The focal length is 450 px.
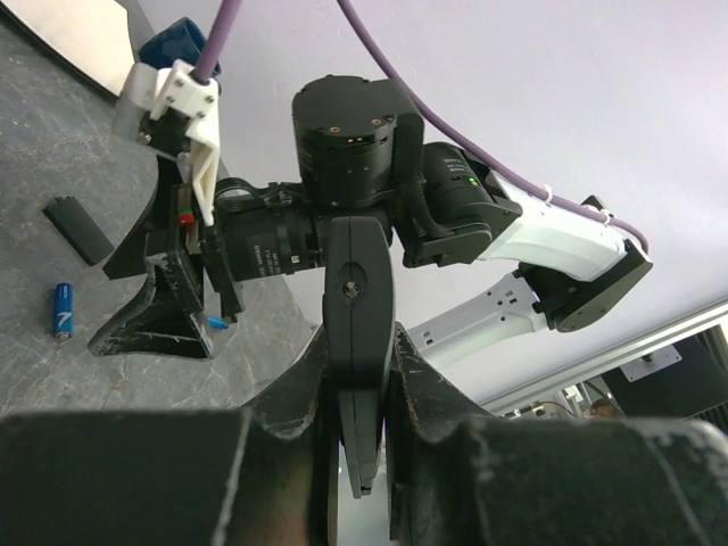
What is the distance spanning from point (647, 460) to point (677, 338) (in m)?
0.963

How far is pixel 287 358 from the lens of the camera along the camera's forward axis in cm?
66.8

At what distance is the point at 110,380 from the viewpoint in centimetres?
33.5

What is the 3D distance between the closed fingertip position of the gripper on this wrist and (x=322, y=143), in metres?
0.118

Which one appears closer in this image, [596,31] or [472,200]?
[472,200]

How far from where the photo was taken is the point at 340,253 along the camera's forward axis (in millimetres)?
88

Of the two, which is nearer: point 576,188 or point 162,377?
point 162,377

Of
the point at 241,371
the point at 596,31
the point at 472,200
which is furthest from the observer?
the point at 596,31

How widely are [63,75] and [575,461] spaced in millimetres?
583

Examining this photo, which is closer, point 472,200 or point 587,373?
point 472,200

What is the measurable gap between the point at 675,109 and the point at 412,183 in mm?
744

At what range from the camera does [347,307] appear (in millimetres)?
85

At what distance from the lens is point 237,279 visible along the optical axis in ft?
0.939

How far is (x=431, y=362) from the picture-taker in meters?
0.507

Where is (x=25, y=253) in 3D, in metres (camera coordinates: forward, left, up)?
(0.315, 0.247, 0.015)

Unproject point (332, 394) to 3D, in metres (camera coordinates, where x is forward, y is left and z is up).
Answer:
(0.094, 0.008, -0.025)

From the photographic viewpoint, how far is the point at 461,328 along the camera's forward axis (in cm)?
50.0

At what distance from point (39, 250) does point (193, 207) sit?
0.169 meters

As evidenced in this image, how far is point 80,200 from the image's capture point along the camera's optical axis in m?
0.395

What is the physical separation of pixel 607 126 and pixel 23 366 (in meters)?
0.874

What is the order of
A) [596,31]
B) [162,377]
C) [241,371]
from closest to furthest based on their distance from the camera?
[162,377] < [241,371] < [596,31]

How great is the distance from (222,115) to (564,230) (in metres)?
0.670

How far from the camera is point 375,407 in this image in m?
0.093

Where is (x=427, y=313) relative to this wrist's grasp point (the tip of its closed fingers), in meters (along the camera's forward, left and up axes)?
(0.724, -0.112, -0.057)

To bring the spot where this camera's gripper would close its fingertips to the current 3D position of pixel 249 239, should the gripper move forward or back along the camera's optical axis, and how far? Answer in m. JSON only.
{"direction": "forward", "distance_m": 0.126}

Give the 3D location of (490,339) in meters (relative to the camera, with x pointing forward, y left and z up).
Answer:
(0.496, -0.133, -0.073)

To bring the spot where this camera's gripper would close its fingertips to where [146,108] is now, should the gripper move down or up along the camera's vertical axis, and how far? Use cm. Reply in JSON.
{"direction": "up", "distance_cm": 9.5}
